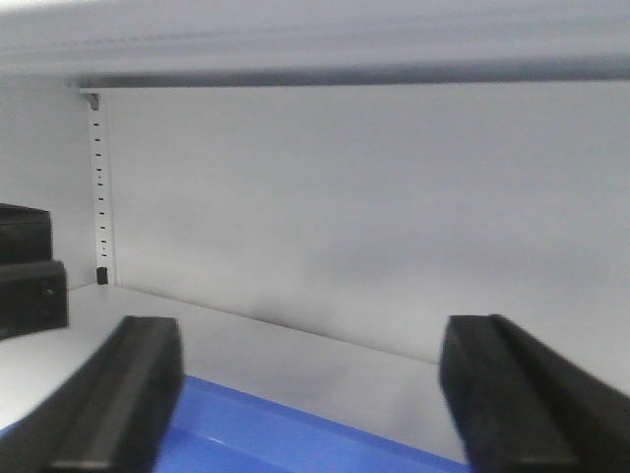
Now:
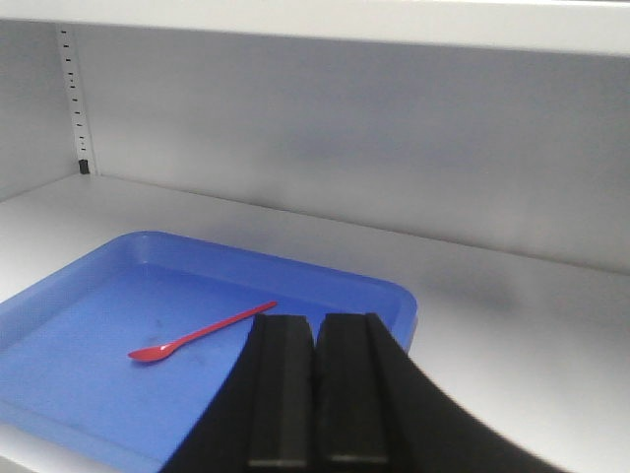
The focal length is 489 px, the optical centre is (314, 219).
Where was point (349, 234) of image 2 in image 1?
[429, 376]
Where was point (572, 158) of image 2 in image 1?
out of view
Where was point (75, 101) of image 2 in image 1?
[101, 200]
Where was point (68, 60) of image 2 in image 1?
[98, 155]
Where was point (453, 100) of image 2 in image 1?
[575, 194]
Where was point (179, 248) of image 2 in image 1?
[190, 394]
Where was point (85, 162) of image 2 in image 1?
[104, 270]
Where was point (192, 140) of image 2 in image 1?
[227, 245]
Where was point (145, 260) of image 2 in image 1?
hidden
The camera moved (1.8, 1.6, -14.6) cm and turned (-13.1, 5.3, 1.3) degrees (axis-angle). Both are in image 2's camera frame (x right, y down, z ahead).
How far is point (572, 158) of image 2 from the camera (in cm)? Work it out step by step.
Same point in image 1: out of view, so can't triangulate
Depth ≈ 53.3 cm
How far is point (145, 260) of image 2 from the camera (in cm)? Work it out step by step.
Same point in image 1: hidden, so can't triangulate
Depth ≈ 53.2 cm
